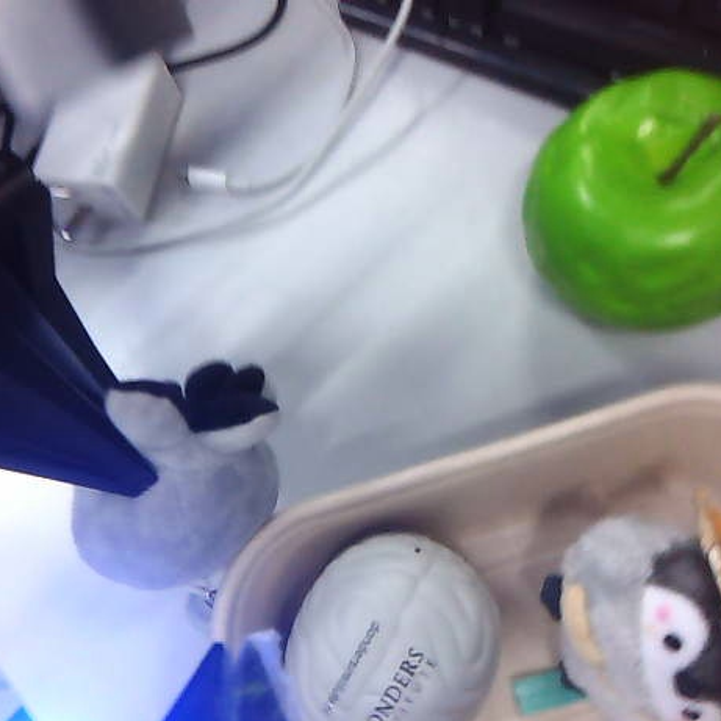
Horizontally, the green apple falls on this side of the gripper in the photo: right
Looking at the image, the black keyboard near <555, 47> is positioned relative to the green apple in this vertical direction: up.
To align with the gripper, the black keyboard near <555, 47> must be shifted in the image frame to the left.
